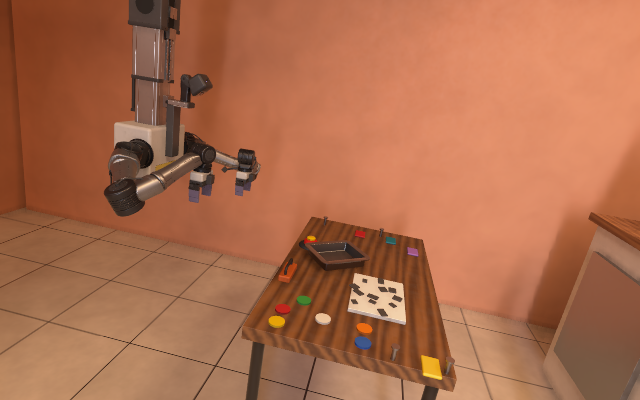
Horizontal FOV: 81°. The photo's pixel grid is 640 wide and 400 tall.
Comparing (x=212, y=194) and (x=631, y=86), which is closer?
(x=631, y=86)

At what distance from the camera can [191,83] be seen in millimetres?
1639

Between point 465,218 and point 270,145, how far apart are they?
1722 millimetres

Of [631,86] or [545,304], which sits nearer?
[631,86]

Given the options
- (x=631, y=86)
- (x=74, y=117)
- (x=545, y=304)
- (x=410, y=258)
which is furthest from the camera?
(x=74, y=117)

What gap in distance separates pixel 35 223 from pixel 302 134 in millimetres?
2673

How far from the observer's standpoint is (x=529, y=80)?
273.8 cm

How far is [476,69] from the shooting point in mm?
2778

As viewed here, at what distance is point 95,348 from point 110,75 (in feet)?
7.500

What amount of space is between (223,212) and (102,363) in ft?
5.236

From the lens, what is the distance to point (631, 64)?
8.549 feet

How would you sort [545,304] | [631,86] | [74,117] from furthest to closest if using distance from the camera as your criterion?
[74,117] > [545,304] > [631,86]

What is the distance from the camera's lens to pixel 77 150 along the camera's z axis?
3.528m

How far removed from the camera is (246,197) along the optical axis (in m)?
3.360

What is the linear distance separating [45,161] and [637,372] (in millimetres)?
4682

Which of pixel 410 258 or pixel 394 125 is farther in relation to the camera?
pixel 394 125

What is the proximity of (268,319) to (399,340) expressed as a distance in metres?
0.460

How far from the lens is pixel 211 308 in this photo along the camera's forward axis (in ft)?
8.933

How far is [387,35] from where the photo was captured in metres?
2.820

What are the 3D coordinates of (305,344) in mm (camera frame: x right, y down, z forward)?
(-47, 470, 1229)

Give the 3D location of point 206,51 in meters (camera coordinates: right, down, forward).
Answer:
(-0.926, -1.212, 3.082)

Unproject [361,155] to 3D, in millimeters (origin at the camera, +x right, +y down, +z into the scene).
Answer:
(339, -364, 3088)

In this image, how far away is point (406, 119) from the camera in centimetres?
295.4
